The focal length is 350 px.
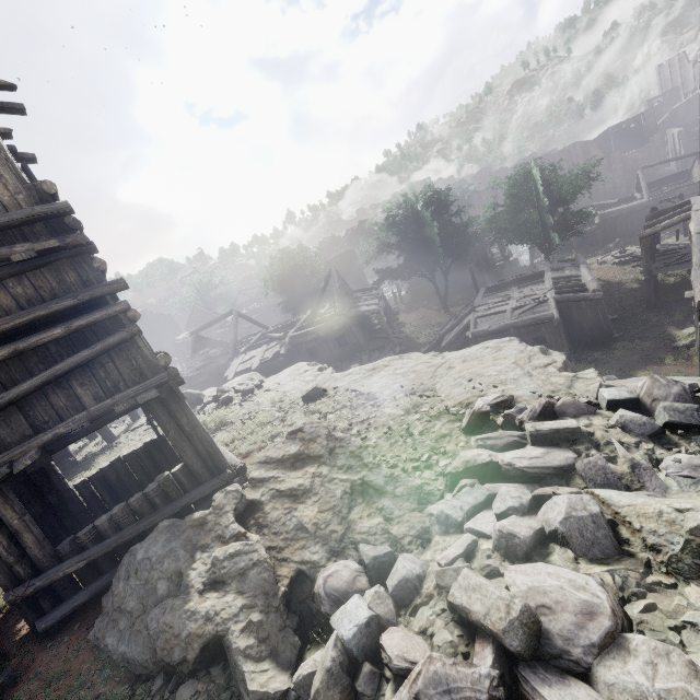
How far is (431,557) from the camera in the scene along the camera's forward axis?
12.8ft

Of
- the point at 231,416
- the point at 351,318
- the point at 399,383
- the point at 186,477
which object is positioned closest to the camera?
the point at 186,477

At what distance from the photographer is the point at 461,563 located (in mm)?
3586

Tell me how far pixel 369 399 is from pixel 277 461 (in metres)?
4.22

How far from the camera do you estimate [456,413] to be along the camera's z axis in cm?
677

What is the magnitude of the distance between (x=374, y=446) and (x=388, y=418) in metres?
1.01

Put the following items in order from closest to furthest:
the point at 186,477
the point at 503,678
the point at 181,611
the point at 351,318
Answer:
1. the point at 503,678
2. the point at 181,611
3. the point at 186,477
4. the point at 351,318

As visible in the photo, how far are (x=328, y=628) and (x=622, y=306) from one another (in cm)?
2790

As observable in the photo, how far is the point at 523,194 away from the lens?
1184 inches

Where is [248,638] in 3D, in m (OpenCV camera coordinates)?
(-1.14, 3.25, 3.95)

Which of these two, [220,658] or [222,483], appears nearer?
[220,658]

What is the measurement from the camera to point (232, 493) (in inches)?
215

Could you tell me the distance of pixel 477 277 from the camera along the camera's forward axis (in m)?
43.6

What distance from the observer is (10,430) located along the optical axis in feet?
18.5

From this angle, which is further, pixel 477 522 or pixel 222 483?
pixel 222 483

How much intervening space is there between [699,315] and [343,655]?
1711 centimetres

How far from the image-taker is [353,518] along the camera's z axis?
15.3 ft

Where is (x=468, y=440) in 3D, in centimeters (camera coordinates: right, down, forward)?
(206, 157, 609)

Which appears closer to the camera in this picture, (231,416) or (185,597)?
(185,597)

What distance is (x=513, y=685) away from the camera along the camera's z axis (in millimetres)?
2646

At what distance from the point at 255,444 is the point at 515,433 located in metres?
6.68

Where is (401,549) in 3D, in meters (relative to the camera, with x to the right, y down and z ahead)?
(0.62, 2.40, 4.21)

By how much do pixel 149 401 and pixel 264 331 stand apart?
27.6 metres
